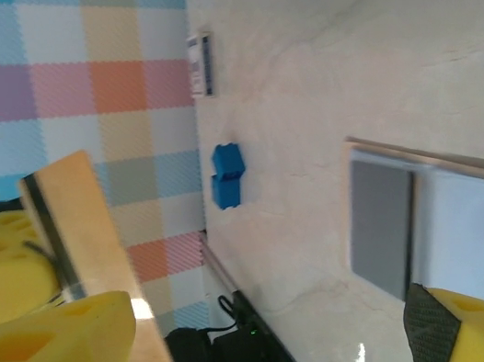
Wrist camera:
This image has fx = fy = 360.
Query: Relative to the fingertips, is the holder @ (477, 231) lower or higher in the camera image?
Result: In the camera image, the holder @ (477, 231) appears higher than the fingertips.
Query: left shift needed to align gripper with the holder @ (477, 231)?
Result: no
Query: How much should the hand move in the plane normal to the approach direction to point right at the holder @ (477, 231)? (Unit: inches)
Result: You'd move 4.1 in to the right and 1.3 in down.
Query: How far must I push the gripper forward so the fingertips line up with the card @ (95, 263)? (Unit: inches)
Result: 1.3 in along the approach axis.
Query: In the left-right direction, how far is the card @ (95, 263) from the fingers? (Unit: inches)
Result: I'd say 2.4 in to the left.
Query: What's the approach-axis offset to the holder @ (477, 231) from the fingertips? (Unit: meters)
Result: About 0.082 m.
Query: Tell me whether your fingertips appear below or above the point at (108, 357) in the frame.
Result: The fingertips appear above the point at (108, 357) in the frame.
